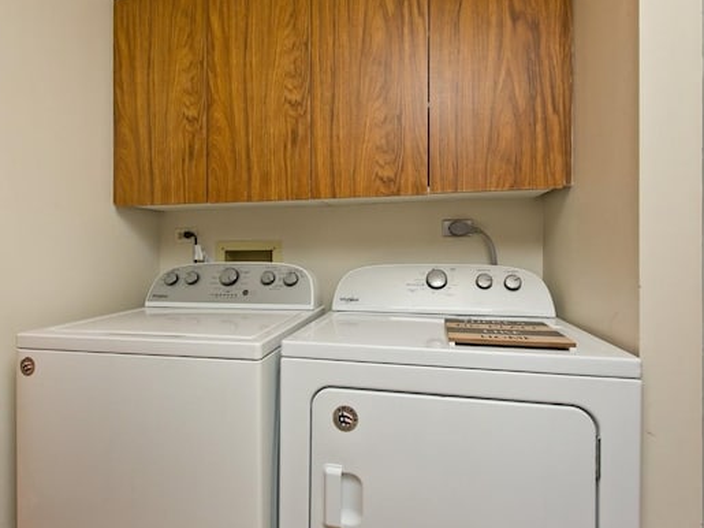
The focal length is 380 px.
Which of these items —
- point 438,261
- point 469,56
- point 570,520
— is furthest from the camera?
point 438,261

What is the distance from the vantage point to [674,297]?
71 centimetres

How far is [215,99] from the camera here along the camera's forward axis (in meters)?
1.19

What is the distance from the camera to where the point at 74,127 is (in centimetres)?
109

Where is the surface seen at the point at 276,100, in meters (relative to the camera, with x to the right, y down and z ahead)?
(-0.24, -0.51, 1.16)

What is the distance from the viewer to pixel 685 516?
696 millimetres

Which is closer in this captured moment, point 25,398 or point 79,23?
point 25,398

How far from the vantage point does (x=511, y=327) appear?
3.04ft

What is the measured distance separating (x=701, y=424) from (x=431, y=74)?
990mm

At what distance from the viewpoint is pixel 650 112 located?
0.72m

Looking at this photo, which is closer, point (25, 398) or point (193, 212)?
point (25, 398)

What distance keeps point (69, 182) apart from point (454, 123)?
45.1 inches

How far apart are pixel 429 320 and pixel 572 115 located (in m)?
0.67

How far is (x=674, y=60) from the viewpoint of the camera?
2.34ft

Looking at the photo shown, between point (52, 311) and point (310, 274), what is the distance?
2.51 feet

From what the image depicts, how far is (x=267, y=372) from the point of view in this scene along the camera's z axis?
0.77 metres

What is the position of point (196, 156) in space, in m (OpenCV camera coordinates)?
(-0.52, -0.35, 1.21)

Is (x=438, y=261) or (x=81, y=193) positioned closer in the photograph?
(x=81, y=193)

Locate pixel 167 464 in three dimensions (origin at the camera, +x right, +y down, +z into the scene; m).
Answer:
(-0.39, 0.42, 0.76)

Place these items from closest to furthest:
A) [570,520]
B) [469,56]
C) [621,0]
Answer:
[570,520] → [621,0] → [469,56]

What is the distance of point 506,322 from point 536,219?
501 mm

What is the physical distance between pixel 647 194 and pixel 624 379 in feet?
1.10

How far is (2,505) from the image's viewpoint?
2.84 ft
